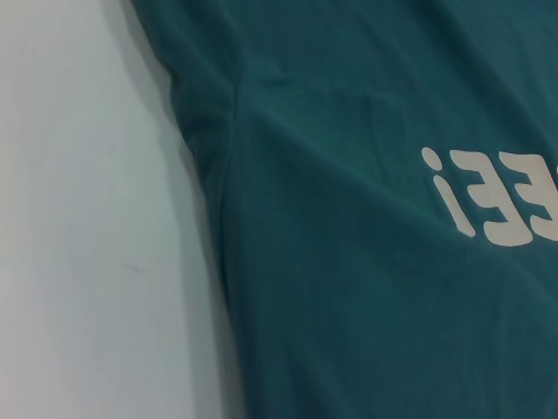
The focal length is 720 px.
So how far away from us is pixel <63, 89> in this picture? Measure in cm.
Its depth is about 24.5 cm.
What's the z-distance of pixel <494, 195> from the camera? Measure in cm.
35.3 cm from the camera.
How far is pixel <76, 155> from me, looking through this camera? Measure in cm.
Its depth is about 23.2 cm.
